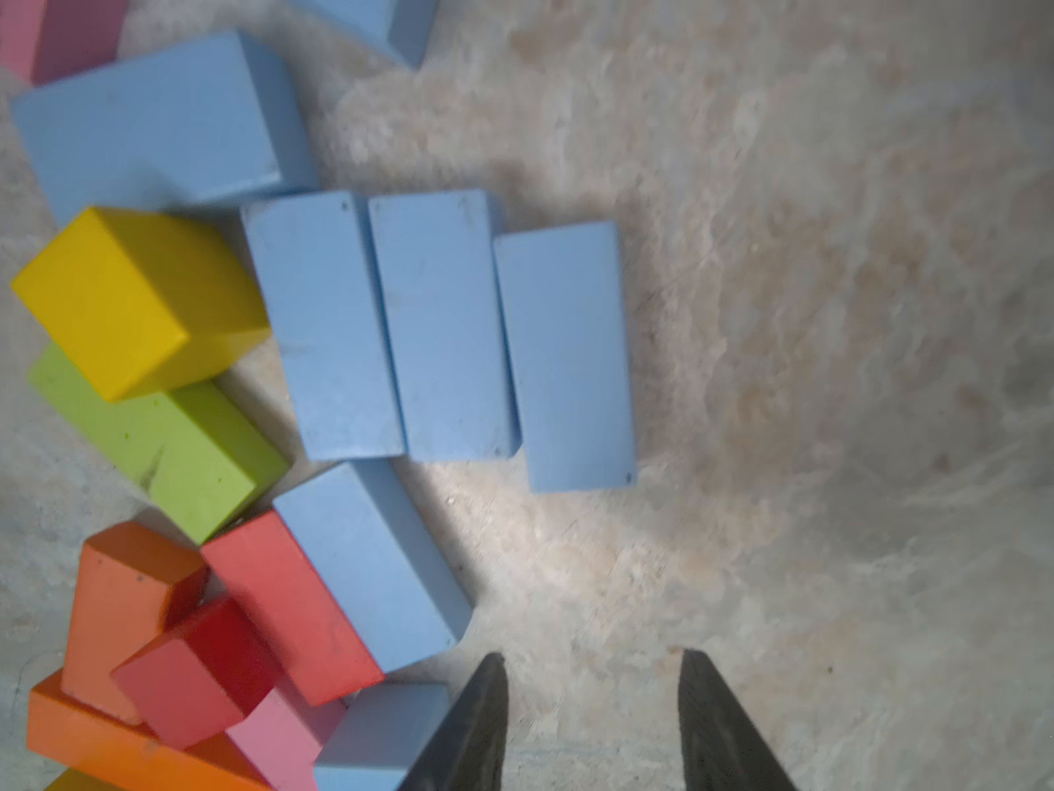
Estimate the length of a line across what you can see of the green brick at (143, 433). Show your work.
Actual span: about 3.1 cm
Edges: (114, 464), (190, 385)
Span in the image = sqrt((190 - 114)^2 + (464 - 385)^2) = 110 px
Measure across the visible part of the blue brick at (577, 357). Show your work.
Actual span: about 3.0 cm
Edges: (512, 365), (626, 352)
Span in the image = sqrt((626 - 512)^2 + (365 - 352)^2) = 115 px
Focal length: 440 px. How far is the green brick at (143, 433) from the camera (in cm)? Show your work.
Depth = focal length * actual span / span in the image = 440 * 3.1 / 110 = 12.4 cm
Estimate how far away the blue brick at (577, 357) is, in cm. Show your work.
Depth = focal length * actual span / span in the image = 440 * 3.0 / 115 = 11.5 cm
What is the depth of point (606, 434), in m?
0.117
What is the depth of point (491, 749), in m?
0.078
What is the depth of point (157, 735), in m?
0.159
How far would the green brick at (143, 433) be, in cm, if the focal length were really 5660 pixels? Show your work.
Depth = focal length * actual span / span in the image = 5660 * 3.1 / 110 = 159.5 cm
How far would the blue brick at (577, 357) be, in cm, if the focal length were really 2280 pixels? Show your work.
Depth = focal length * actual span / span in the image = 2280 * 3.0 / 115 = 59.5 cm
